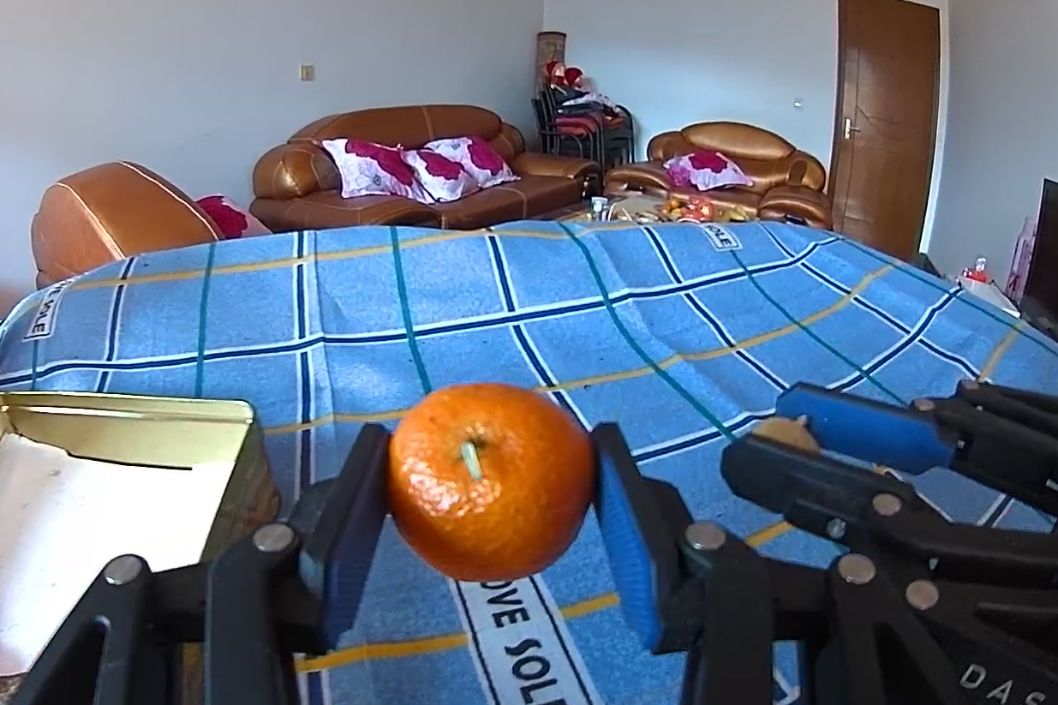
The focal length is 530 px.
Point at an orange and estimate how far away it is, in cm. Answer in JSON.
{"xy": [490, 479], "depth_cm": 9.4}
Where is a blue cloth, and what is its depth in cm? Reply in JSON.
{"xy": [463, 302], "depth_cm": 38.9}
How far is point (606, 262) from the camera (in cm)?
43.0
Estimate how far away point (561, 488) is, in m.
0.097
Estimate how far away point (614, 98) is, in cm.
414.6
